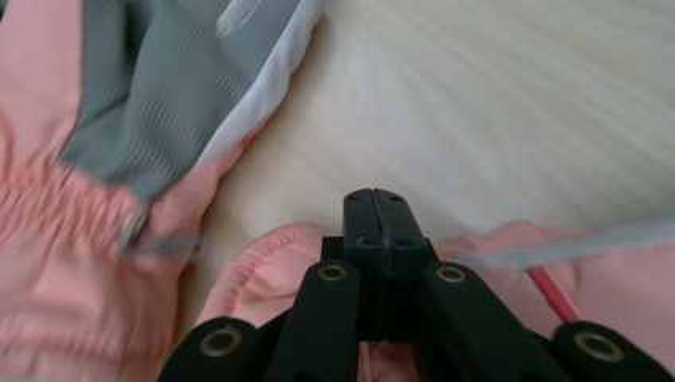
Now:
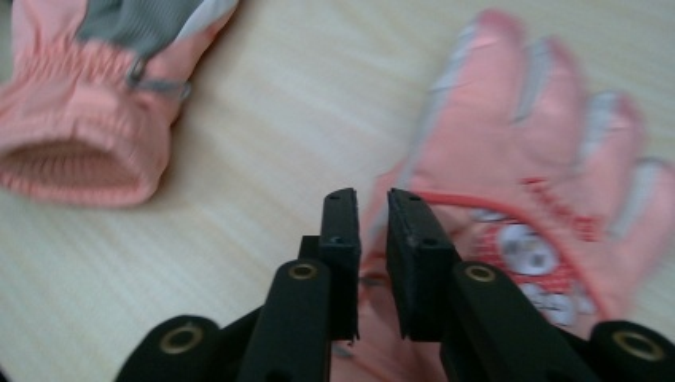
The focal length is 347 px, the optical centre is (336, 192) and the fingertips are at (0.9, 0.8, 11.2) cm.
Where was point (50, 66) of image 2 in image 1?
[21, 204]
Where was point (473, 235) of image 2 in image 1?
out of view
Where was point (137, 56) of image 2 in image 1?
[140, 202]
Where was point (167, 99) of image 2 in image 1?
[175, 258]
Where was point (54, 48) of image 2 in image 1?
[30, 175]
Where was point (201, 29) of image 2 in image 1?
[232, 143]
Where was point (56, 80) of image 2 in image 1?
[26, 236]
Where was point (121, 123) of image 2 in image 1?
[106, 336]
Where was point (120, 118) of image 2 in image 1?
[105, 329]
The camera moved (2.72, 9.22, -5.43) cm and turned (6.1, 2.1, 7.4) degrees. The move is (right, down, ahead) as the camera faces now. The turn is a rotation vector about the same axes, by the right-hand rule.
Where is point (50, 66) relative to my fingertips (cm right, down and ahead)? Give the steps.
Match in image 1: (21, 204)
Lens distortion: small
Without the rotation = (21, 204) rotated by (-6.1, -2.1, -7.4) degrees = (-1, 286)
Disparity in y = 286 - 66 = 220 px
Pixels from centre = 286 - 192 = 94 px
Depth = (focal length * move down - pixels from centre * move ahead) / disparity = (347 * 9.22 - 94 * (-5.43)) / 220 = (3199.34 - (-510.42)) / 220 = 3709.76 / 220 = 16.9 cm
Right of the camera: about -14.1 cm
Down from the camera: about -6.2 cm
From the fingertips = (right, down, depth) - fingertips = (-14.1, -6.2, 16.9) - (0.9, 0.8, 11.2) = (-15.0, -7.0, 5.7) cm
If I closed now, would that point be between the fingertips? no
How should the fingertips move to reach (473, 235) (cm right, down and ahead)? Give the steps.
Match in image 1: out of view, so can't triangulate
Depth: about 11.3 cm
Right of the camera = (x - centre x) * depth / focal length = (473 - 336) * 11.3 / 347 = 4.5 cm
Down from the camera = (y - centre y) * depth / focal length = (235 - 192) * 11.3 / 347 = 1.4 cm
From the fingertips = (right, down, depth) - fingertips = (4.5, 1.4, 11.3) - (0.9, 0.8, 11.2) = (3.6, 0.6, 0.1) cm
If I closed now, would that point be between the fingertips? maybe
